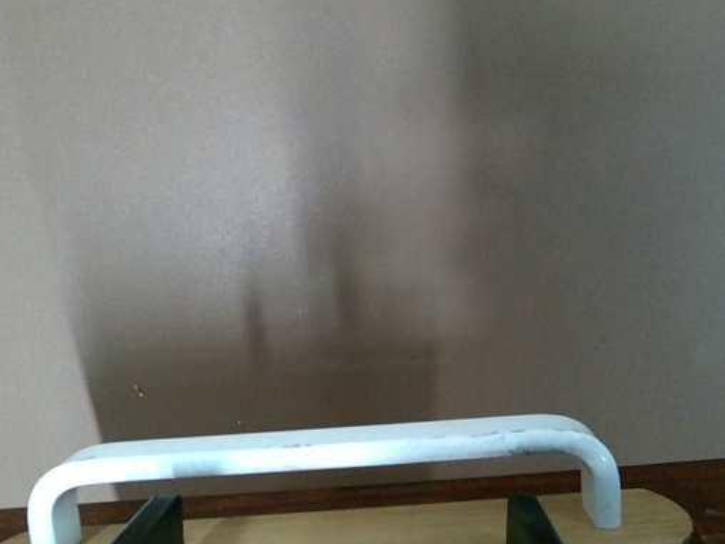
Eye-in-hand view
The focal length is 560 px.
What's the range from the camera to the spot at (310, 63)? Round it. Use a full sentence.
The spot at (310, 63) lies at roughly 0.26 meters from the camera.
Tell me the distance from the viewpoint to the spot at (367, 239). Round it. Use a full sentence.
Seen from the camera, the spot at (367, 239) lies at a depth of 0.27 meters.
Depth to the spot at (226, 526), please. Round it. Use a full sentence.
The z-distance from the camera to the spot at (226, 526) is 0.16 meters.
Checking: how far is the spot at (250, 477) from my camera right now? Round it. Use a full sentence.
In this image, the depth of the spot at (250, 477) is roughly 0.27 meters.
